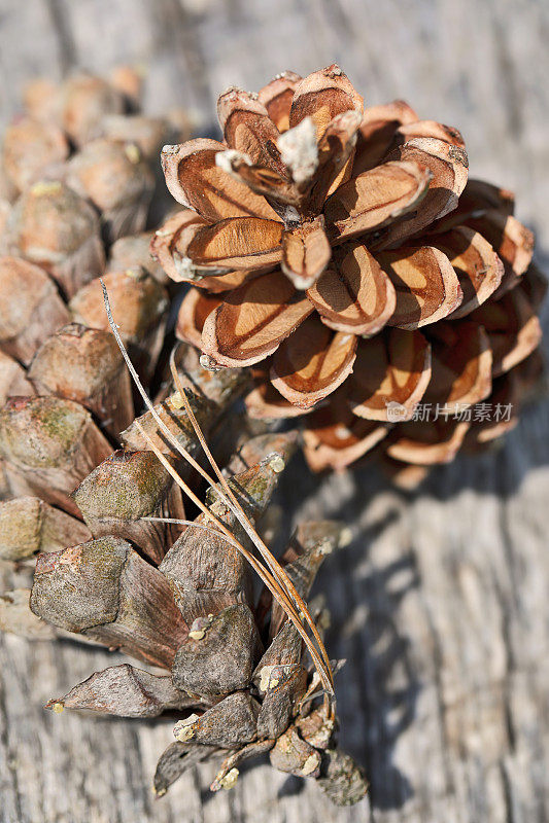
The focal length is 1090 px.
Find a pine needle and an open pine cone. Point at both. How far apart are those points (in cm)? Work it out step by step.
Pine needle: at (230, 500), depth: about 15.0 cm
Open pine cone: at (352, 273), depth: about 15.2 cm
Difference across the image: about 3.6 cm
Depth difference = 15.2 - 15.0 = 0.2 cm
Straight-line distance = sqrt(difference across the image^2 + depth difference^2) = sqrt(3.6^2 + 0.2^2) = 3.6 cm
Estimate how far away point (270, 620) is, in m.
0.158
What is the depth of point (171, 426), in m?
0.151
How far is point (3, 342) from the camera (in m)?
0.162
